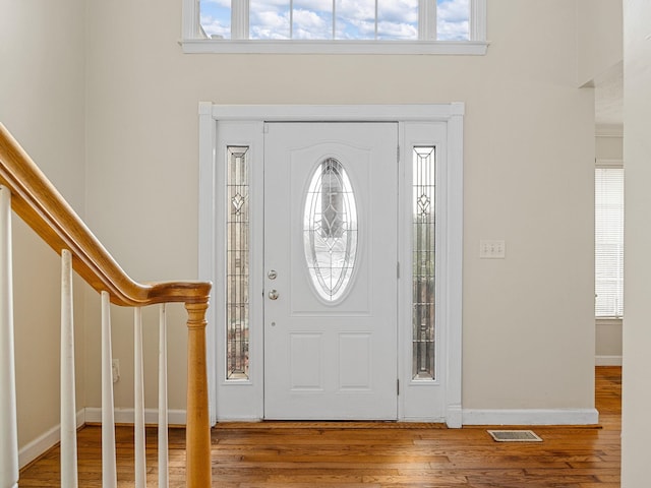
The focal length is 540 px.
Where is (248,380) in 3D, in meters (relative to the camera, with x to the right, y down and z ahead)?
(-0.51, 0.92, 3.60)

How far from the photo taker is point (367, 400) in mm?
3598

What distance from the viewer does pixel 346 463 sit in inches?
115

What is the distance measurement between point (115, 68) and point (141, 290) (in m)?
2.73

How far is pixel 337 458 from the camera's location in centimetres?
299

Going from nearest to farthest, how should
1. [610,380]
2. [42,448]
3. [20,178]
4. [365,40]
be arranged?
1. [20,178]
2. [42,448]
3. [365,40]
4. [610,380]

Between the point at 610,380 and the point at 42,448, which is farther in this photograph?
the point at 610,380

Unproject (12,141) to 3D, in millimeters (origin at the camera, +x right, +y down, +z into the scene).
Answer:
(-496, -162, 851)

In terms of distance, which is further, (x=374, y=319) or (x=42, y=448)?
(x=374, y=319)

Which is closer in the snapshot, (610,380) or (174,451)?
(174,451)

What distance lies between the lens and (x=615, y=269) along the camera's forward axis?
5617mm

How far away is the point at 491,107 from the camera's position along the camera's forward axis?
3.54 metres

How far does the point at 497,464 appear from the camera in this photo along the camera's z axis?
293cm

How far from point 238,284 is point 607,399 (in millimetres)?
2999

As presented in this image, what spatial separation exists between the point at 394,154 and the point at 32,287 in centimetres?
231

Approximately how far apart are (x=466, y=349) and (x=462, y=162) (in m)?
1.23

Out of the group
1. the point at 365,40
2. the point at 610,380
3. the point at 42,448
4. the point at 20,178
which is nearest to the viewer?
the point at 20,178

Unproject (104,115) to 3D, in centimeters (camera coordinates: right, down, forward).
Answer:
(-145, -85, 353)

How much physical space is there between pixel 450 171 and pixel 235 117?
4.76ft

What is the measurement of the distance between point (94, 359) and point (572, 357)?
3.16 m

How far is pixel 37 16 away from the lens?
3020mm

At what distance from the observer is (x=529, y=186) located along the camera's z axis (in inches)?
140

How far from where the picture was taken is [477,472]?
2.81m
